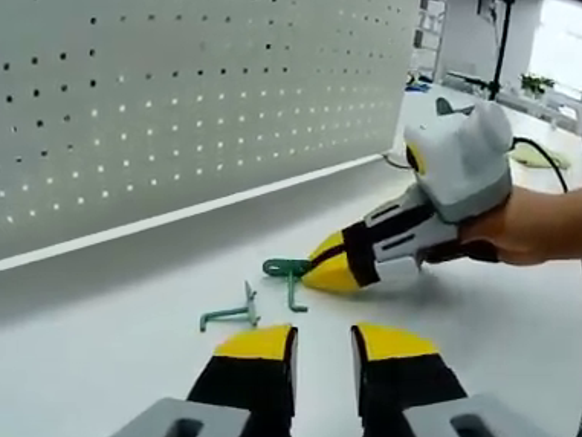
How far is the hook at x=281, y=272 to pixel x=110, y=77, in meters?
Answer:
0.223
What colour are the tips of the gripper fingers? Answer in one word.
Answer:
Yellow
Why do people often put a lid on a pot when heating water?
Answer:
A lid keeps the heat in, so the water boils sooner.
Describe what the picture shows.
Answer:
A hand-held gripper reaches for small green hooks on a white table beside a perforated board, with another gripper's fingers in the foreground.
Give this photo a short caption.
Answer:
Gripper picking up a pegboard hook
